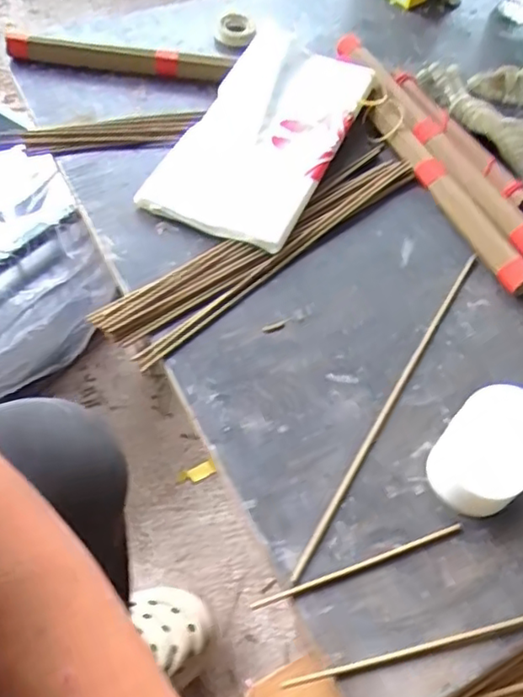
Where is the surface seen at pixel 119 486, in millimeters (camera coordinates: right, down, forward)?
(-93, 91, 410)

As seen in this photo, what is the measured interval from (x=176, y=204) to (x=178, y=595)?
466 millimetres

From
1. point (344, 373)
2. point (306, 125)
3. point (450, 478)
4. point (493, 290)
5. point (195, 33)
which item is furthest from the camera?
point (195, 33)

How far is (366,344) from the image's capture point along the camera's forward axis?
1.508ft

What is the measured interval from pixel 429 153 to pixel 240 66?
196 mm

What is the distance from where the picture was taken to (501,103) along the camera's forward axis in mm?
627

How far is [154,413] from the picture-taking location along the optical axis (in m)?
0.91

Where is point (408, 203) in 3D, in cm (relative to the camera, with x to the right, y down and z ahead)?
(12.7, -12.6, 54.8)

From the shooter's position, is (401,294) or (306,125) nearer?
(401,294)

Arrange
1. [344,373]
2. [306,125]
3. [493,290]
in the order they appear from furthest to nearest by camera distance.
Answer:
[306,125] > [493,290] > [344,373]

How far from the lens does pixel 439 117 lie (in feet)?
1.95

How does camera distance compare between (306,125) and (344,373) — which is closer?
(344,373)

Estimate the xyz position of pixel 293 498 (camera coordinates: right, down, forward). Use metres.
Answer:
(0.020, 0.094, 0.393)

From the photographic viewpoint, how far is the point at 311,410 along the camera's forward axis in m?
0.43

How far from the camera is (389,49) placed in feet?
2.29

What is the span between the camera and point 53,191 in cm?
80.5

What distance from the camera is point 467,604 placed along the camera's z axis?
1.195 ft

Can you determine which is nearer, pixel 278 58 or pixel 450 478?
pixel 450 478

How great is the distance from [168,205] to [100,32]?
26.3 centimetres

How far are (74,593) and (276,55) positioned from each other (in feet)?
1.76

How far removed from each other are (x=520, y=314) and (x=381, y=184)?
0.540ft

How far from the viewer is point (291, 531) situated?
381mm

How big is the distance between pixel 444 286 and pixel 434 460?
0.16 m
